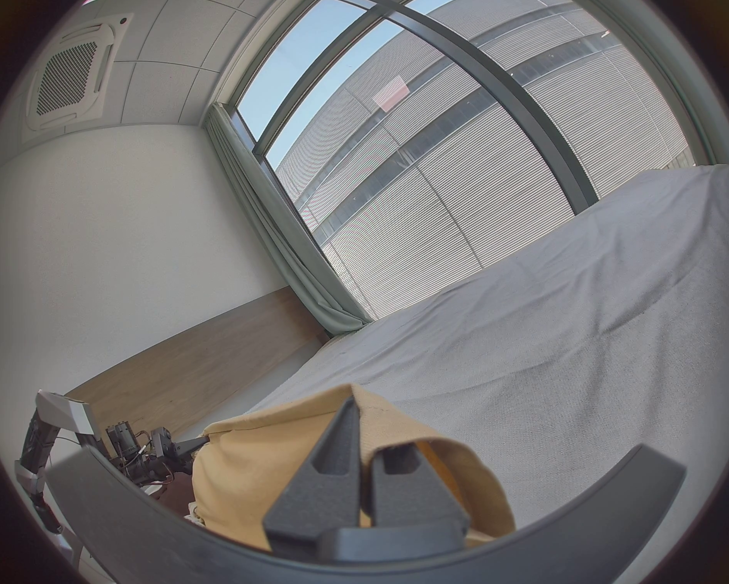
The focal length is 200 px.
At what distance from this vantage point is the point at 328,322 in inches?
47.25

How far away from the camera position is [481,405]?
8.34 inches

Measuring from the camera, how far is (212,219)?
1.138 m

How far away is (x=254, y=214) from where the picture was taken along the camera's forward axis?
125.7 cm

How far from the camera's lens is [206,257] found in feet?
3.371

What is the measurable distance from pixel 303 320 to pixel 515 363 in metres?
1.220

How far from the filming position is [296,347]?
3.785ft

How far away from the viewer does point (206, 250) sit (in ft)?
3.412

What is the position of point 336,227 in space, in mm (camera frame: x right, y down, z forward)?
(-176, -398, 1199)

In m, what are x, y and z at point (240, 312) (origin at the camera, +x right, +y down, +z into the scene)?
(-0.693, 0.115, 1.009)

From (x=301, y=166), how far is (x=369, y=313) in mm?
1093

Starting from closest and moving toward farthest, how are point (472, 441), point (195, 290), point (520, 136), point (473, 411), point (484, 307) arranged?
1. point (472, 441)
2. point (473, 411)
3. point (484, 307)
4. point (520, 136)
5. point (195, 290)

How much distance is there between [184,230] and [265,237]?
21.29 inches

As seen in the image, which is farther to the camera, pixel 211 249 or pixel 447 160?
pixel 211 249

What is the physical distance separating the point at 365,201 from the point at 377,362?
878mm

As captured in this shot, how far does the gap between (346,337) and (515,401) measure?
993 millimetres

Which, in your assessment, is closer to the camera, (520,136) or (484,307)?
(484,307)

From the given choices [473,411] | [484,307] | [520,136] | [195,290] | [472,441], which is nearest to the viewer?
[472,441]

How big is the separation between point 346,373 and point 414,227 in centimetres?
77.3

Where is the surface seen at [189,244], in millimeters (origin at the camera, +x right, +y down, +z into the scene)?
(-1072, -289, 962)

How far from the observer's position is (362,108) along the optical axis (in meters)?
0.914

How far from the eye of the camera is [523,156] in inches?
25.87

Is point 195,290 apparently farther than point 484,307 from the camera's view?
Yes
